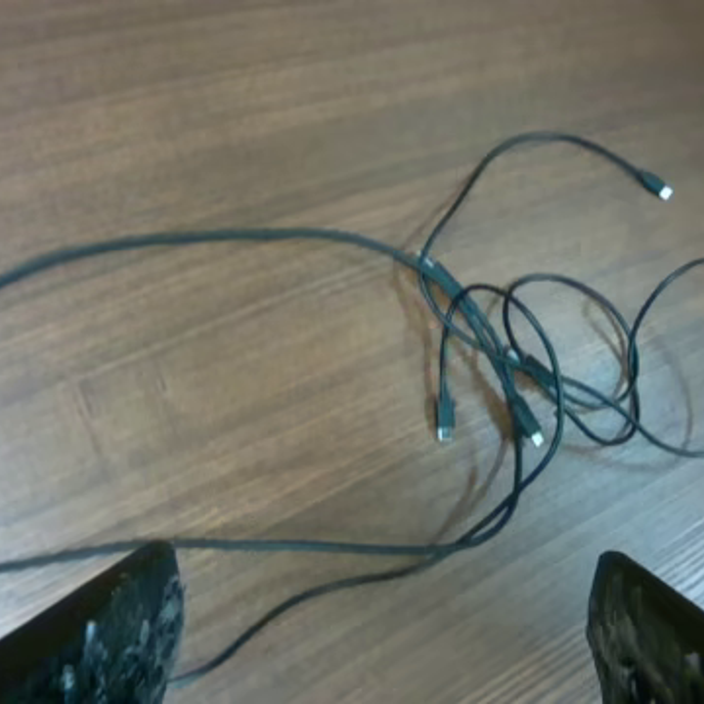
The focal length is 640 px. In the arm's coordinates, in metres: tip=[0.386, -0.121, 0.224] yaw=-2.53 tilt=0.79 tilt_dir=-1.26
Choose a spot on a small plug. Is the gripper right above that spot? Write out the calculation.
Small plug: pixel (652, 182)
Where the gripper would land: (250, 551)
Error right in the picture ≈ 0.270 m
Error up in the picture ≈ 0.258 m
Picture right, in the arm's axes = (cos(yaw), sin(yaw)) = (cos(-2.53), sin(-2.53)) = (-0.819, -0.574)
Picture up, in the arm's axes = (-sin(yaw), cos(yaw)) = (0.574, -0.819)
Move = error right × picture right + error up × picture up = 0.270 × (-0.819, -0.574) + 0.258 × (0.574, -0.819) = (-0.073, -0.366) m
Target = tip + move = (0.386, -0.121) + (-0.073, -0.366) = (0.313, -0.487) m
Distance to move = √((-0.073)² + (-0.366)²) = 0.373 m
Lined up (within 0.02 m)? 0.373 ≥ 0.02, so no
